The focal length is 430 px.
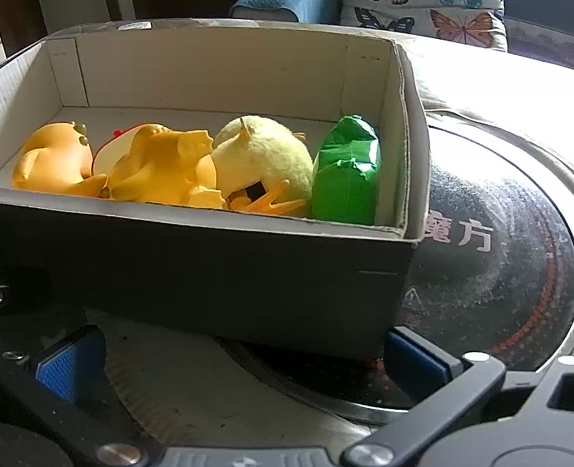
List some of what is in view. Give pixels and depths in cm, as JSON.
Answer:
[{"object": "yellow-green plush chick", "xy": [267, 158], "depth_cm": 17.6}, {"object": "green packet", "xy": [345, 171], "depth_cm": 15.1}, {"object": "round black induction cooktop", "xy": [516, 264], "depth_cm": 20.7}]

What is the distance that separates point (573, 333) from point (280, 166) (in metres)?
0.16

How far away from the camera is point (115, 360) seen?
166 millimetres

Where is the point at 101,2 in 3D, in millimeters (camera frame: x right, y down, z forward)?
(-1052, -1350, 2074)

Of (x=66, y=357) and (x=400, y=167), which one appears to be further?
(x=400, y=167)

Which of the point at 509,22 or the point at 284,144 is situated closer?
the point at 284,144

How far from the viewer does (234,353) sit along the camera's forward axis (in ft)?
0.57

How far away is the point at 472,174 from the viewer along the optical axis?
0.868 ft

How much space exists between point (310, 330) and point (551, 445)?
0.11 metres

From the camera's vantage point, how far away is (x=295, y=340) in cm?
16.6

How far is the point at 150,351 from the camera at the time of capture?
0.561 feet

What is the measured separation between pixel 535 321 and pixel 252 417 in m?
0.14

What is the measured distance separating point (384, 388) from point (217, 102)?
9.05 inches

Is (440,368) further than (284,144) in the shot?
No

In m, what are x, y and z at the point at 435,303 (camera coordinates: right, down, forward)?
(0.070, 0.032, 0.192)

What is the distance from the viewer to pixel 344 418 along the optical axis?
0.15 m

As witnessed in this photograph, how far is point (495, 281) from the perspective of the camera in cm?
20.0

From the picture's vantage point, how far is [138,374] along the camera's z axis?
16.2cm
